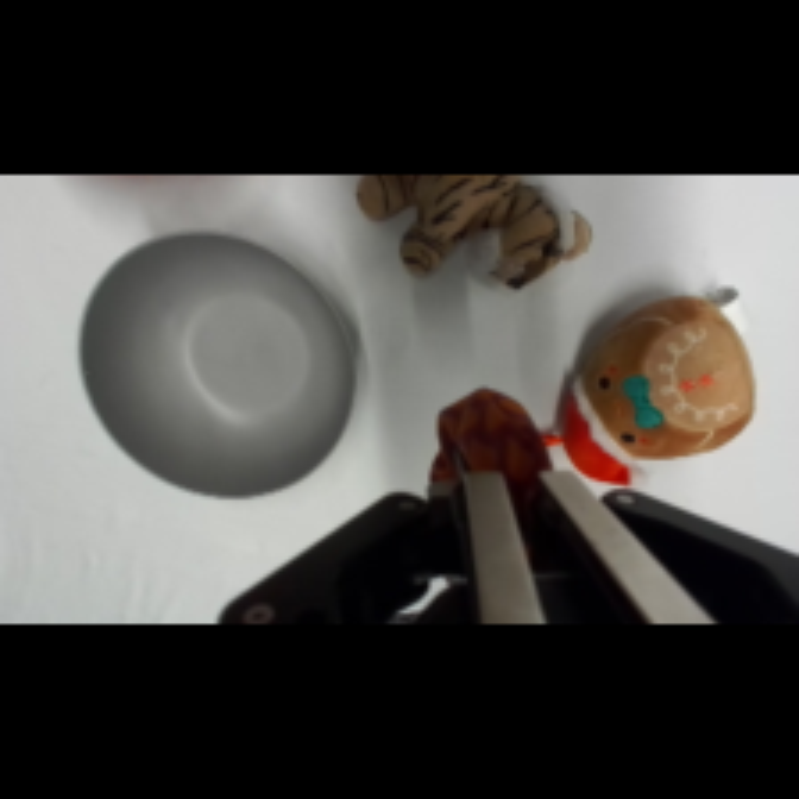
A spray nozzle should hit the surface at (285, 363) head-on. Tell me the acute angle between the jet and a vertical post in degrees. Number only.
1

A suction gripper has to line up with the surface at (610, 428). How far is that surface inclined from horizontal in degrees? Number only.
46

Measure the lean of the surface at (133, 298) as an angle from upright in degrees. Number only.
21

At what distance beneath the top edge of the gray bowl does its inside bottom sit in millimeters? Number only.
56

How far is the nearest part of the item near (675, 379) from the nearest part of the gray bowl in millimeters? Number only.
156

